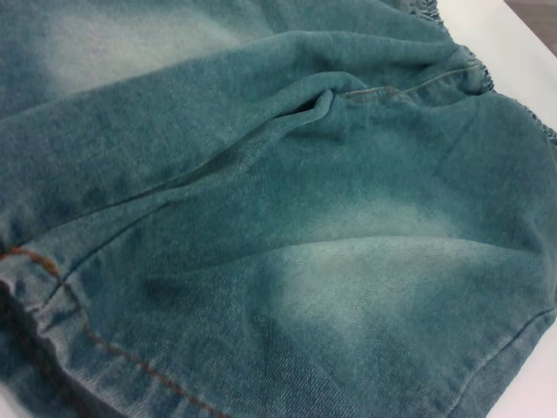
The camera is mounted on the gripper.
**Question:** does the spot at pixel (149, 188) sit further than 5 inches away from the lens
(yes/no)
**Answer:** yes

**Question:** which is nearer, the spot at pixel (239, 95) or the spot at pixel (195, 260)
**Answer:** The spot at pixel (195, 260) sits closer.

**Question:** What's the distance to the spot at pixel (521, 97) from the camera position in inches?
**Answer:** Somewhere near 22.7 inches.

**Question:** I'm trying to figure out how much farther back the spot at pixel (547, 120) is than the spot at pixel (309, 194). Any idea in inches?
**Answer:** Something like 11.5 inches.

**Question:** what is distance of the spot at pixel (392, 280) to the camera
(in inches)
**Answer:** Maybe 11.0 inches.

